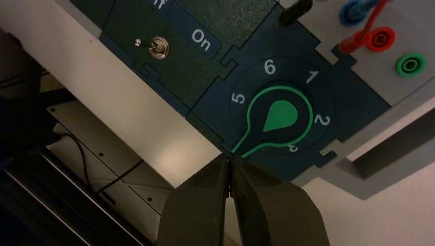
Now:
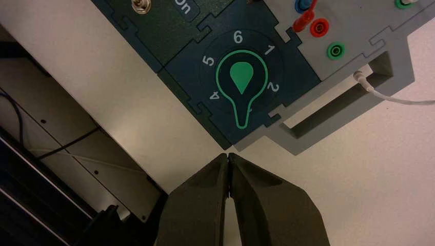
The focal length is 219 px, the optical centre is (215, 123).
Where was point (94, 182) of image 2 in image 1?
[149, 209]
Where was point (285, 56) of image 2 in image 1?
[335, 81]
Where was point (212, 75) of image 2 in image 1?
[243, 114]
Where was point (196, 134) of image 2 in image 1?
hidden
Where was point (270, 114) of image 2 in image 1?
[321, 152]
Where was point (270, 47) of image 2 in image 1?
[312, 73]
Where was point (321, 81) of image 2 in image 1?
[391, 106]
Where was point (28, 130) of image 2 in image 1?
[90, 164]
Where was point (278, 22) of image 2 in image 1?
[319, 42]
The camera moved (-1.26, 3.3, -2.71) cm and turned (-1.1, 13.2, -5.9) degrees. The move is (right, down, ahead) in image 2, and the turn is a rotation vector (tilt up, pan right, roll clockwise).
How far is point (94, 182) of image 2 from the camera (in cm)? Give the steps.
In image 1: (149, 209)
Lens distortion: small
Corrected for the turn = (149, 209) rotated by (1.1, -13.2, 5.9) degrees = (80, 203)
Shift in y = 203 - 182 = 21 px
Pixels from centre = 203 - 123 = 80 px
Depth = (focal length * move down - pixels from centre * move ahead) / shift = (219 * 3.3 - 80 * (-2.71)) / 21 = (722.7 - (-216.8)) / 21 = 939.5 / 21 = 44.7 cm
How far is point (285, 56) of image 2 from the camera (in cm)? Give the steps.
In image 1: (335, 81)
Lens distortion: small
Corrected for the turn = (335, 81) rotated by (1.1, -13.2, 5.9) degrees = (280, 90)
Shift in y = 90 - 56 = 34 px
Pixels from centre = 90 - 123 = -33 px
Depth = (focal length * move down - pixels from centre * move ahead) / shift = (219 * 3.3 - (-33) * (-2.71)) / 34 = (722.7 - 89.43) / 34 = 633.27 / 34 = 18.6 cm
